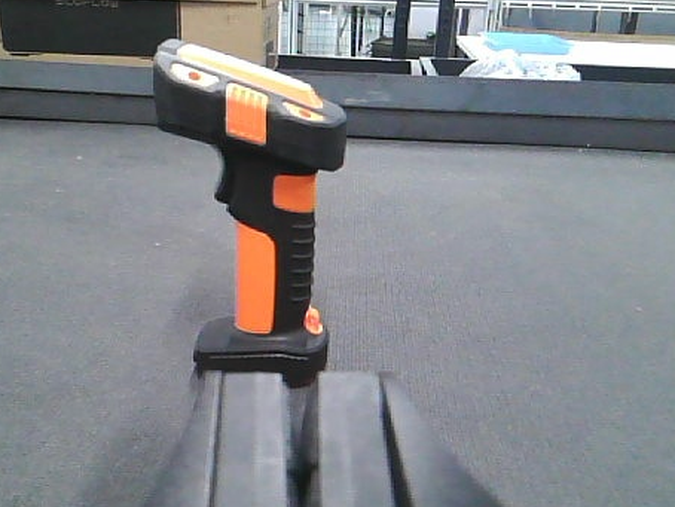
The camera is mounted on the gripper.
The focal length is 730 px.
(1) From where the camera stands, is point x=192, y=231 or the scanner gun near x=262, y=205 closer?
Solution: the scanner gun near x=262, y=205
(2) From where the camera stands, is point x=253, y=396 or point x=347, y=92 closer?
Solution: point x=253, y=396
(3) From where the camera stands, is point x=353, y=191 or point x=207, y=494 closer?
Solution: point x=207, y=494
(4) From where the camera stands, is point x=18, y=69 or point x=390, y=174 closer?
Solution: point x=390, y=174
